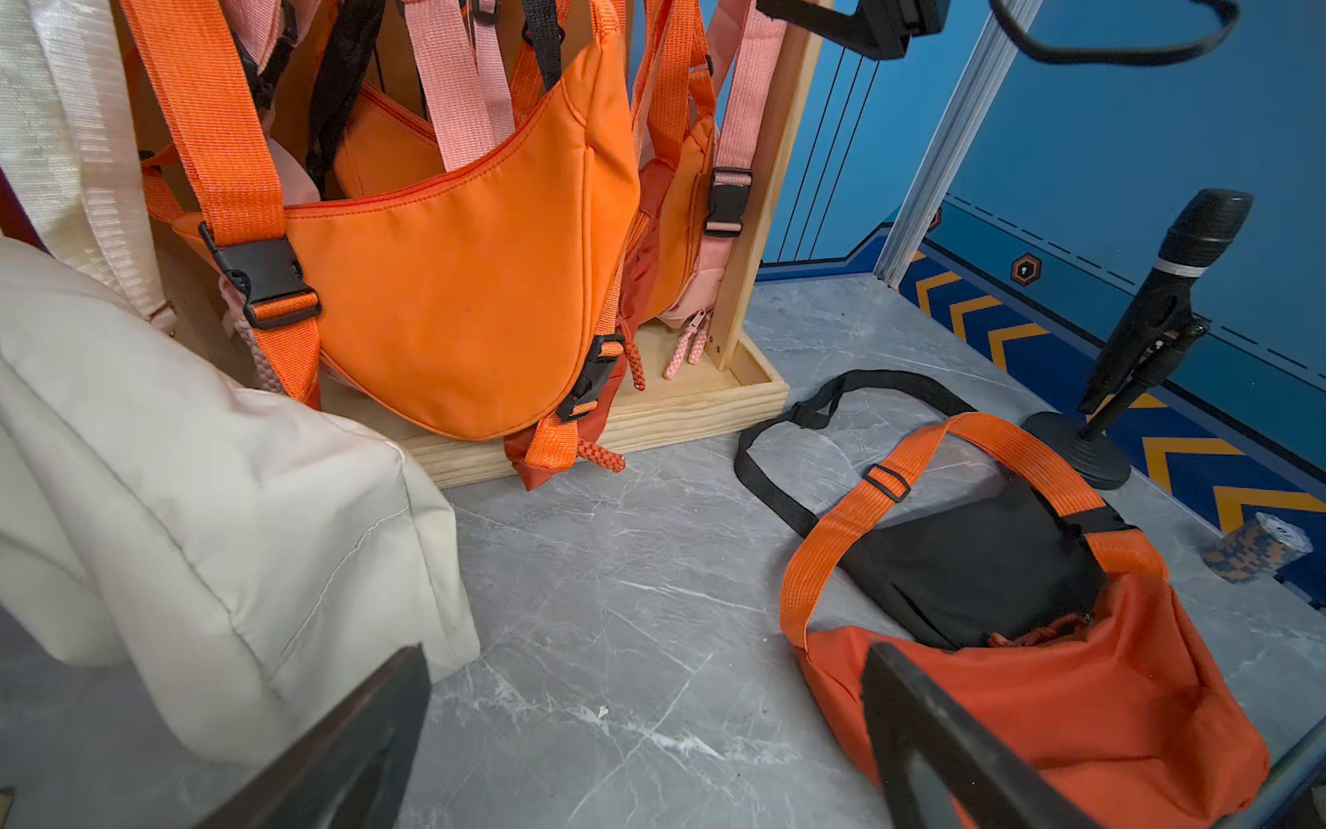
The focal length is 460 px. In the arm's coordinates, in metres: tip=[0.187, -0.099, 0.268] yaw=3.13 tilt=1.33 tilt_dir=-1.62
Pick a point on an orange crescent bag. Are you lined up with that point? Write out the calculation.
Orange crescent bag: at (1112, 703)
Spot straight below the gripper: below the picture
Gap right in the picture ≈ 0.360 m
Gap up in the picture ≈ 0.076 m
Picture right, in the arm's axes = (cos(yaw), sin(yaw)) = (cos(3.13), sin(3.13)) = (-1.000, 0.012)
Picture up, in the arm's axes = (-sin(yaw), cos(yaw)) = (-0.012, -1.000)
Move = gap right · picture right + gap up · picture up = 0.360 · (-1.000, 0.012) + 0.076 · (-0.012, -1.000) = (-0.361, -0.072) m
New position = tip + move = (0.187, -0.099) + (-0.361, -0.072) = (-0.174, -0.171) m
Length of the move = √((-0.361)² + (-0.072)²) = 0.368 m
Lined up (within 0.02 m)? 0.368 ≥ 0.02, so no
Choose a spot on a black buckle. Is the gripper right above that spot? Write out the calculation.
Black buckle: at (260, 266)
Spot straight below the gripper: below the picture
Gap right in the picture ≈ -0.232 m
Gap up in the picture ≈ 0.229 m
Picture right, in the arm's axes = (cos(yaw), sin(yaw)) = (cos(3.13), sin(3.13)) = (-1.000, 0.012)
Picture up, in the arm's axes = (-sin(yaw), cos(yaw)) = (-0.012, -1.000)
Move = gap right · picture right + gap up · picture up = -0.232 · (-1.000, 0.012) + 0.229 · (-0.012, -1.000) = (0.229, -0.232) m
New position = tip + move = (0.187, -0.099) + (0.229, -0.232) = (0.416, -0.331) m
Length of the move = √(0.229² + (-0.232)²) = 0.326 m
Lined up (within 0.02 m)? 0.326 ≥ 0.02, so no
